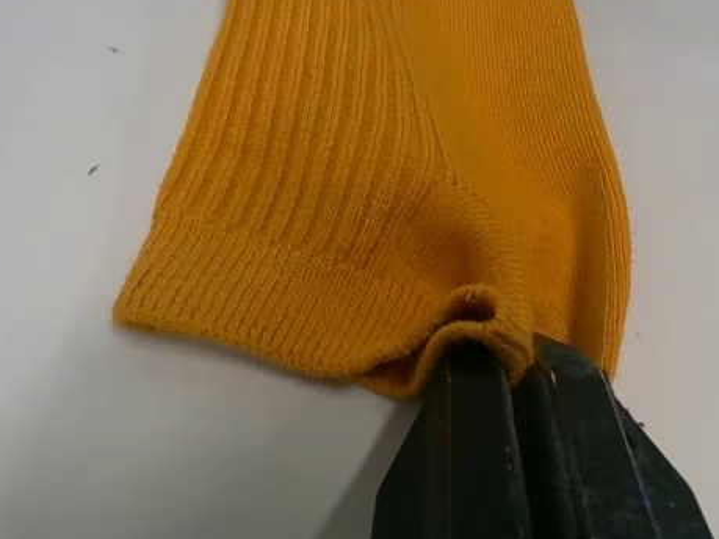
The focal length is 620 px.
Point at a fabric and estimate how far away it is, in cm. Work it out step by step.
Position in the image: (390, 185)
Endpoints: (174, 157), (613, 157)
Span in the image = 613 − 174 = 439 px
Physical span ≈ 7.9 cm
Distance from the camera = focal length × physical span ÷ span in the image = 620 × 7.9 ÷ 439 = 11.2 cm
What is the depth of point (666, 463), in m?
0.067
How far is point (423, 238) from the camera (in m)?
0.101
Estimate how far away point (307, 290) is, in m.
0.096
